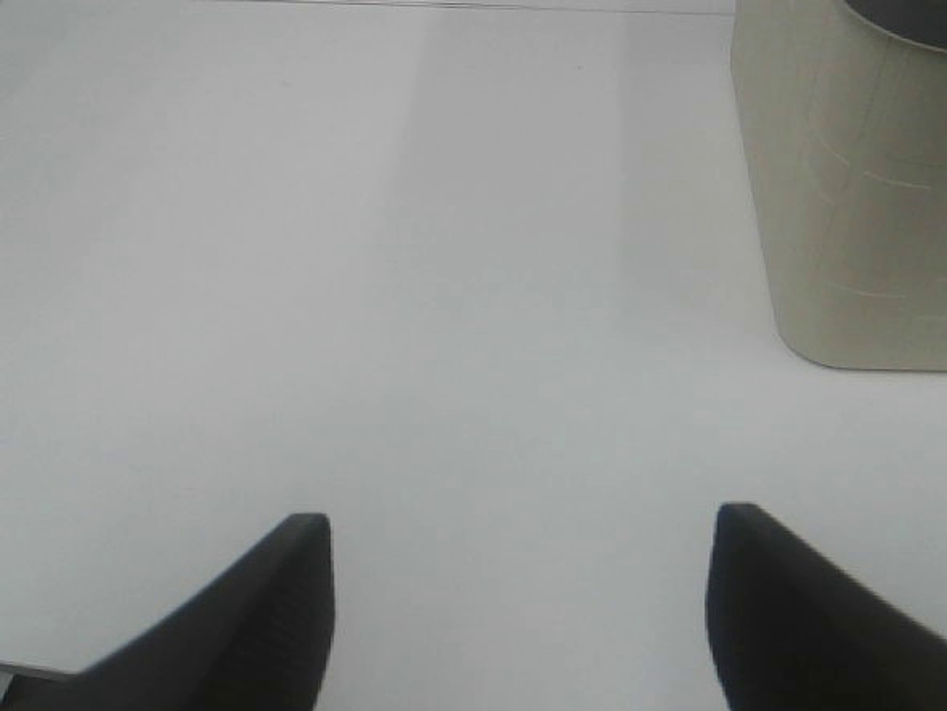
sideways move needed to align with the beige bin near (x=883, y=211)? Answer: right by 15.6cm
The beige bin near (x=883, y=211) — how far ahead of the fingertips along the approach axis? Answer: 22.7cm
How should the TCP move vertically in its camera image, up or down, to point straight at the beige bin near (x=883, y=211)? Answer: up
